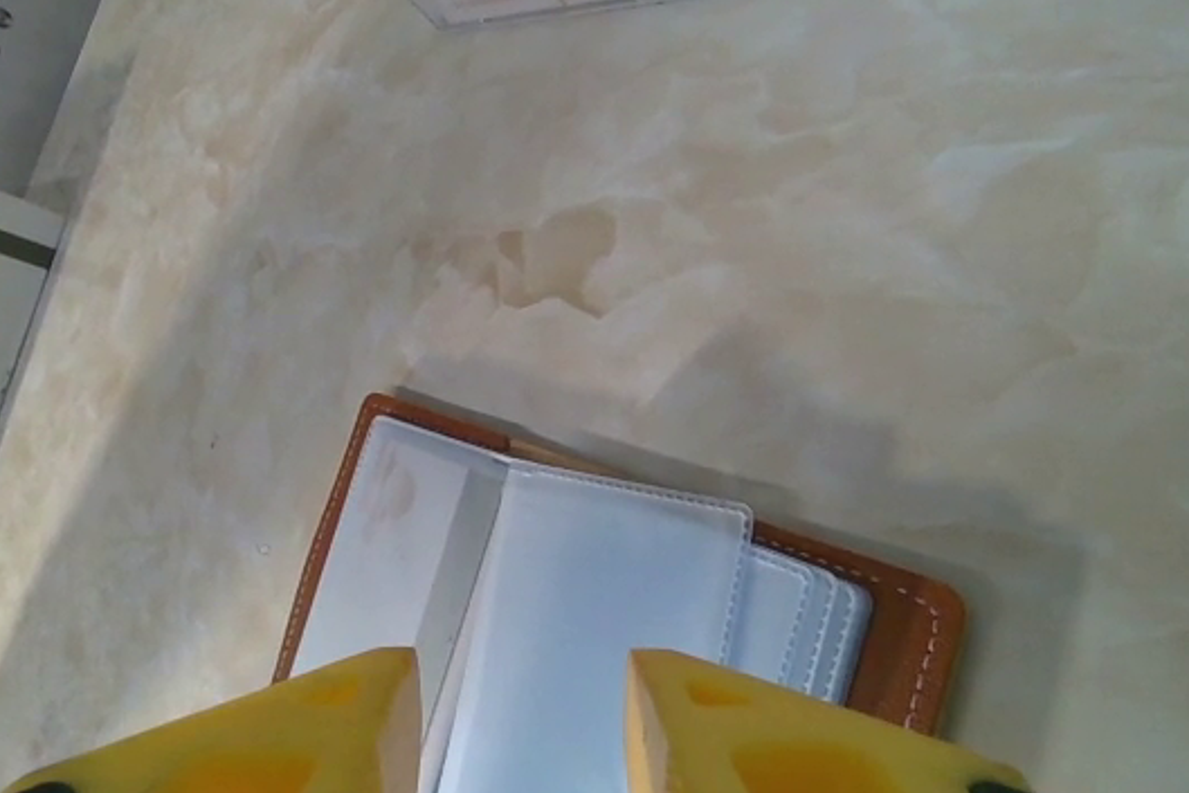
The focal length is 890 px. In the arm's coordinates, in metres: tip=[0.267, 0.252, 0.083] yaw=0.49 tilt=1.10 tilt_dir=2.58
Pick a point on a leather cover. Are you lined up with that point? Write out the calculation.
Leather cover: pixel (902, 686)
Going straight down, the gripper lands at: (833, 717)
Offset right in the picture ≈ 0.014 m
Offset up in the picture ≈ 0.004 m
Picture right, in the arm's axes = (cos(yaw), sin(yaw)) = (cos(0.49), sin(0.49)) = (0.882, 0.471)
Picture up, in the arm's axes = (-sin(yaw), cos(yaw)) = (-0.471, 0.882)
Move = offset right · picture right + offset up · picture up = 0.014 · (0.882, 0.471) + 0.004 · (-0.471, 0.882) = (0.010, 0.010) m
Target = tip + move = (0.267, 0.252) + (0.010, 0.010) = (0.277, 0.262) m
Distance to move = √(0.010² + 0.010²) = 0.014 m
Lined up (within 0.02 m)? 0.014 < 0.02, so yes
